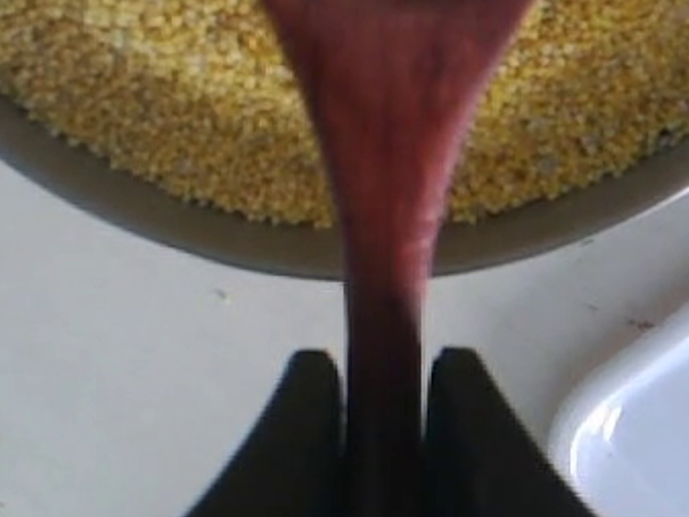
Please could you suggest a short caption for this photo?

A gripper holding a wooden utensil over yellow grains.

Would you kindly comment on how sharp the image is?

The image is rather soft and slightly blurry overall.

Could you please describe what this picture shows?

A dark gripper holds a reddish-brown wooden utensil over a round container of small yellow grains on a pale surface, with part of a white dish at the lower right.

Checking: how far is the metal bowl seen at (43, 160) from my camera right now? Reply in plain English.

I'd say 0.148 m.

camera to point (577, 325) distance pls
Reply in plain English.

It's roughly 0.242 m from the lens.

